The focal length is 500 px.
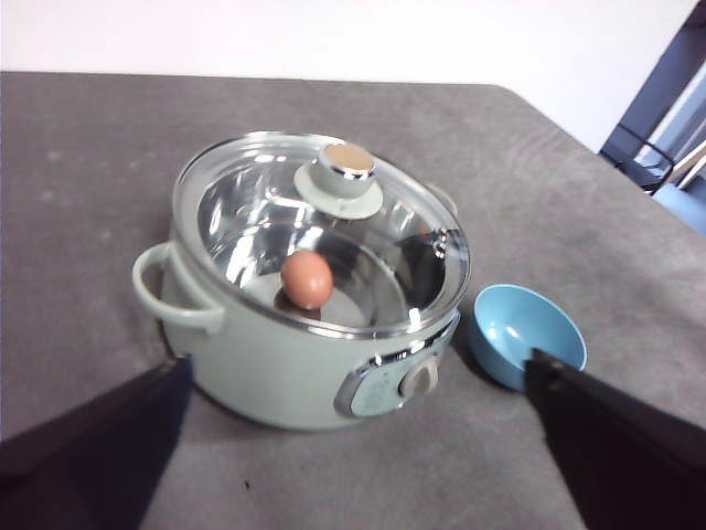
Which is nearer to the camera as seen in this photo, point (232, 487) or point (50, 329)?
point (232, 487)

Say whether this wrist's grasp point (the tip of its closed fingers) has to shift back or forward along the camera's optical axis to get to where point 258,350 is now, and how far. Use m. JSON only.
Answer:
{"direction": "forward", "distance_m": 0.201}

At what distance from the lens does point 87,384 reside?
15.37 inches

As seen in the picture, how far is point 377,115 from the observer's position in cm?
87.9

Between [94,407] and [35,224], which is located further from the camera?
[35,224]

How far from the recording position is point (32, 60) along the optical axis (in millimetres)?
679

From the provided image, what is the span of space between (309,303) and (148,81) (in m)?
0.522

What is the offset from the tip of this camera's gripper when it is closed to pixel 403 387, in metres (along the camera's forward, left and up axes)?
(0.242, -0.032, -0.064)

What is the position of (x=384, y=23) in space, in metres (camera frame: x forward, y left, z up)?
(0.913, -0.043, 0.439)

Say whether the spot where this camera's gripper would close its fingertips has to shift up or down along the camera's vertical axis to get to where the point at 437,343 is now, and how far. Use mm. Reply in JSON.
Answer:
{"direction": "down", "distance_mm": 33}

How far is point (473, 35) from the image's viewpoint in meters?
1.035

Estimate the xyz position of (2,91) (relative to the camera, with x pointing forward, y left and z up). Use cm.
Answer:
(63.7, 45.6, 22.2)

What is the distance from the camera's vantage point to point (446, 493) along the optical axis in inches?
16.02

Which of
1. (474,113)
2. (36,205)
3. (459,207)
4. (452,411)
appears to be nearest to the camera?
(452,411)

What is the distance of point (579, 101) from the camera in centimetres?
139.5

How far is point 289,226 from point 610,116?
141.1 centimetres

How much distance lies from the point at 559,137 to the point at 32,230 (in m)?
0.939

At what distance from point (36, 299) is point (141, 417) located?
0.402 meters

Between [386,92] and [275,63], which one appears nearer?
[275,63]

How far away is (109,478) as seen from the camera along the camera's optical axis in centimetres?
9.5

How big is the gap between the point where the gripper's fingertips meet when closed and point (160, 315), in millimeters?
221

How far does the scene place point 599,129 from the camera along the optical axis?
156.1 cm

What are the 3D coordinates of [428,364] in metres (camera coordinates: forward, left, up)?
(0.374, -0.050, -0.074)

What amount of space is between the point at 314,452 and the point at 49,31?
2.137ft

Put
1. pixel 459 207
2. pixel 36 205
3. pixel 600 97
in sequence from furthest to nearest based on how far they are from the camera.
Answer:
pixel 600 97
pixel 459 207
pixel 36 205

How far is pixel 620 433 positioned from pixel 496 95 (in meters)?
1.131

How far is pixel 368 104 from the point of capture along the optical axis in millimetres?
900
